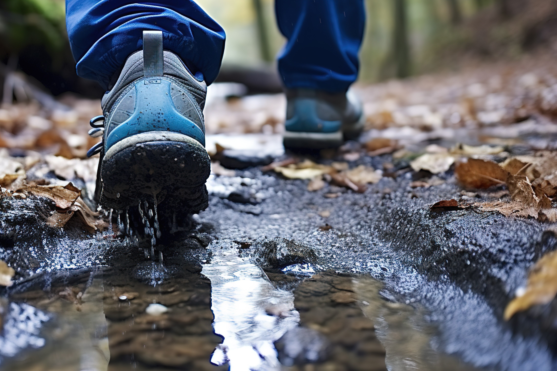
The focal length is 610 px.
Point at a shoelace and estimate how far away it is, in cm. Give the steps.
Position in the image: (95, 134)
Endpoints: (94, 154), (100, 114)
Span in the image = sqrt((100 - 94)^2 + (154 - 114)^2) = 40 px
Actual span: about 4.1 cm
Depth = focal length * actual span / span in the image = 610 * 4.1 / 40 = 62.5 cm
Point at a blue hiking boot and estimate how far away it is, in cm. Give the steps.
Position in the image: (152, 139)
Endpoints: (146, 236), (158, 33)
Span in the image = sqrt((158 - 146)^2 + (236 - 33)^2) = 203 px
Actual span: about 17.9 cm
Depth = focal length * actual span / span in the image = 610 * 17.9 / 203 = 53.8 cm
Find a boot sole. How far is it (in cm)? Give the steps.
Position in the image: (154, 171)
Endpoints: (98, 174), (209, 168)
Span in the image = sqrt((209 - 98)^2 + (174 - 168)^2) = 111 px
Actual span: about 9.4 cm
Depth = focal length * actual span / span in the image = 610 * 9.4 / 111 = 51.7 cm
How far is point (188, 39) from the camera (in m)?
0.576
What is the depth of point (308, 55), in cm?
84.5
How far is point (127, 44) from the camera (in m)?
0.560
